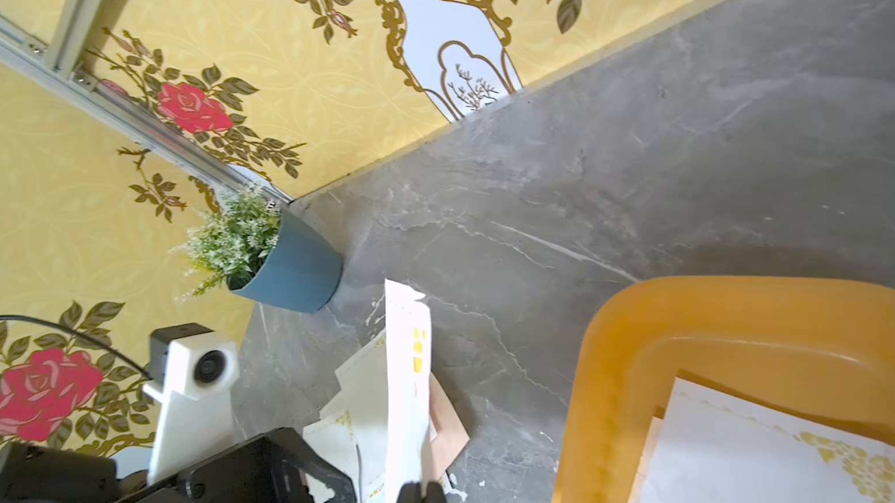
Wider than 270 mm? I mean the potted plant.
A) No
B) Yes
A)
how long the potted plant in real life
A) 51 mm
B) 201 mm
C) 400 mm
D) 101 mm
B)
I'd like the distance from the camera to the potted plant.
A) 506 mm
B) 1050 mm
A)
